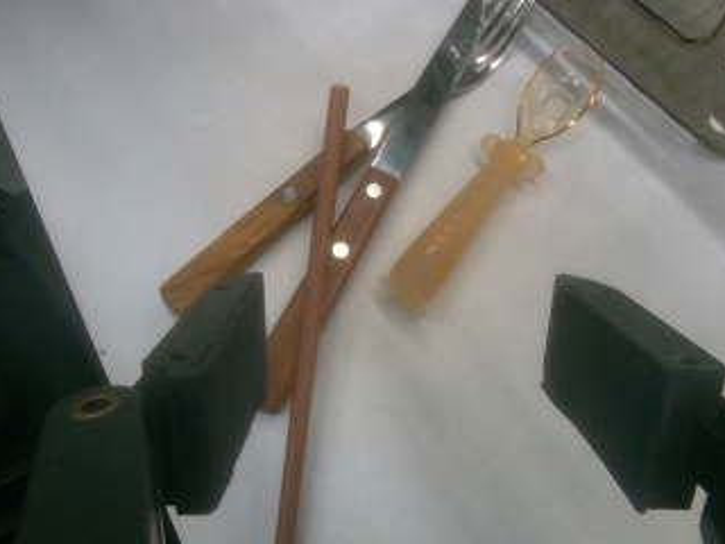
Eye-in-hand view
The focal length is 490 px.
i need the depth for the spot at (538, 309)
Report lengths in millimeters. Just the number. 179
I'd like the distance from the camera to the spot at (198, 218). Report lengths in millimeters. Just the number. 205
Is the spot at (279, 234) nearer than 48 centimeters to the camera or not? Yes
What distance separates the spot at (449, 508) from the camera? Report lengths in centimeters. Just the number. 15.7
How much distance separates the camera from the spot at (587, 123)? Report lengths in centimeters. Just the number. 20.6
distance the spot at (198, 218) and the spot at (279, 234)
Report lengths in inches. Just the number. 1.5
